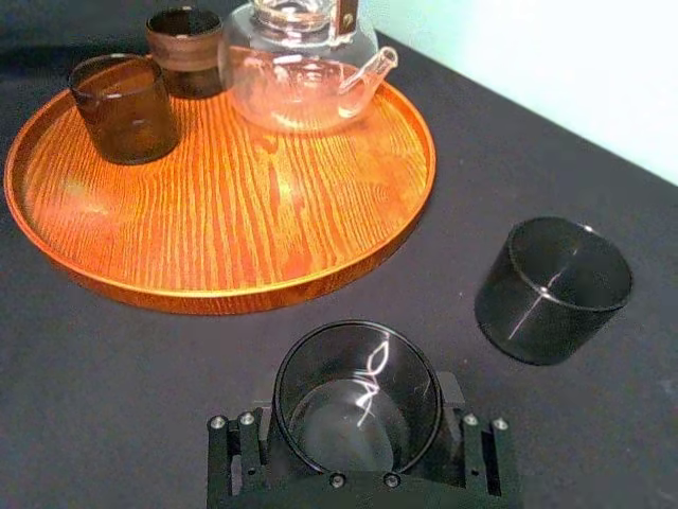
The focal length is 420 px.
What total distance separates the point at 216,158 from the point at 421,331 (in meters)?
0.214

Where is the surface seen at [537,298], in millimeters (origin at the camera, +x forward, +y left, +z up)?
(208, -98, -19)

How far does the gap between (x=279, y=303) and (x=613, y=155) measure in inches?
13.32

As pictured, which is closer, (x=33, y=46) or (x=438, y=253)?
(x=438, y=253)

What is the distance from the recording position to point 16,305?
24.3 centimetres

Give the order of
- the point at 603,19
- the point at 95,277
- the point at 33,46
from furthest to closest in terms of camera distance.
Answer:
the point at 33,46
the point at 603,19
the point at 95,277

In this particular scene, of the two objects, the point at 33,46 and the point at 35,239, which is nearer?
the point at 35,239

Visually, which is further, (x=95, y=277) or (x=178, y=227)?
(x=178, y=227)

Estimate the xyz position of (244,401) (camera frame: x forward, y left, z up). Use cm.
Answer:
(21.5, 5.0, -7.3)

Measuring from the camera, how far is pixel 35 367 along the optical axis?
22.0 centimetres

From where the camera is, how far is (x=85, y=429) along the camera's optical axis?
0.659 ft

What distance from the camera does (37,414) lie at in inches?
8.05

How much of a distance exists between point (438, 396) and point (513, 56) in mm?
397

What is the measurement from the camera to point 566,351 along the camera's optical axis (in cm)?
22.9

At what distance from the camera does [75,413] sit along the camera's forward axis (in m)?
0.206

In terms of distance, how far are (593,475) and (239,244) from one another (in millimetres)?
238

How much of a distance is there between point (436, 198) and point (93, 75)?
0.936 feet

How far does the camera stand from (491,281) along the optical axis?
240 mm

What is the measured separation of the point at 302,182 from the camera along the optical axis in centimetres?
32.5

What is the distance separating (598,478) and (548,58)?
0.371 m

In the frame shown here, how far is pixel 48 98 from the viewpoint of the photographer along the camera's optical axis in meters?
0.389

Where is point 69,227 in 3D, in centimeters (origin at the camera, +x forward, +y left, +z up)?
(27.9, 18.4, 2.3)

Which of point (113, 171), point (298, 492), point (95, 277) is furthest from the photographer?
point (113, 171)
